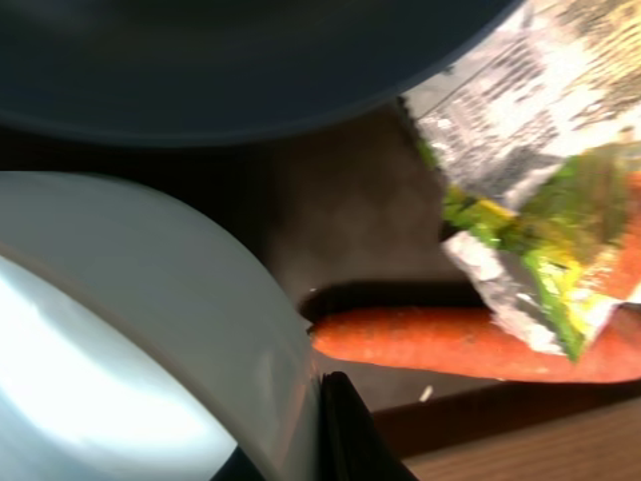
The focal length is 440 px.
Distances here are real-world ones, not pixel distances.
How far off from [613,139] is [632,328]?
0.227ft

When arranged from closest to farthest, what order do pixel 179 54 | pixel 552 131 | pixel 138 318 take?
pixel 138 318
pixel 179 54
pixel 552 131

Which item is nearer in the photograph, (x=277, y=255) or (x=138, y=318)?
(x=138, y=318)

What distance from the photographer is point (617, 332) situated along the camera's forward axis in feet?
0.500

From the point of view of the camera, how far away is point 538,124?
0.419 ft

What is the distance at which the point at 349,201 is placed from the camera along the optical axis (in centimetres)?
14.1

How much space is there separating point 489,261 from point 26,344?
13.7 centimetres

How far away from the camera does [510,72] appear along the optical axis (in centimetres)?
12.0

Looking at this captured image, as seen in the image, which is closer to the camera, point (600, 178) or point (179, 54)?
point (179, 54)

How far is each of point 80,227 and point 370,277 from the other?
3.93 inches

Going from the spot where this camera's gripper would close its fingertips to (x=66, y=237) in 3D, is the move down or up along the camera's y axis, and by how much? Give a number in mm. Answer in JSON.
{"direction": "up", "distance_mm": 34}

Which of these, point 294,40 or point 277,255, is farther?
point 277,255

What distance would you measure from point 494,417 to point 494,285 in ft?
0.228

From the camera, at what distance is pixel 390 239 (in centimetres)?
14.8

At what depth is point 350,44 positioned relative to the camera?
106 mm

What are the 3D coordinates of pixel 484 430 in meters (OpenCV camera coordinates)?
(0.066, 0.077, 0.174)

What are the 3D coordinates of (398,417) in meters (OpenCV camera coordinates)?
(0.030, 0.067, 0.165)

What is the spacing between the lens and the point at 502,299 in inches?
5.45

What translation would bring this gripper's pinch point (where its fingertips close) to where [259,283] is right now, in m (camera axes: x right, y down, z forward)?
(-0.010, -0.025, -0.006)

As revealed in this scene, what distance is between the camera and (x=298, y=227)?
0.454 ft

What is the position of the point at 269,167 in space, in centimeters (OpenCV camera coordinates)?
(-1.6, -2.2, 13.1)

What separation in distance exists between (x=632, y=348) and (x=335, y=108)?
0.143 meters

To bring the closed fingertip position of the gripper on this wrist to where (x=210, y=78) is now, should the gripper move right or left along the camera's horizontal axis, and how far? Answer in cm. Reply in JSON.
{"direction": "left", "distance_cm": 2.3}

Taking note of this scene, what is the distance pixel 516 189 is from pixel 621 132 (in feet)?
0.136

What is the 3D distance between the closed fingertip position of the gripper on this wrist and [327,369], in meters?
0.058

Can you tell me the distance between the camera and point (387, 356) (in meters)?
0.139

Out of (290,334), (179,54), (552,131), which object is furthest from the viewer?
(552,131)
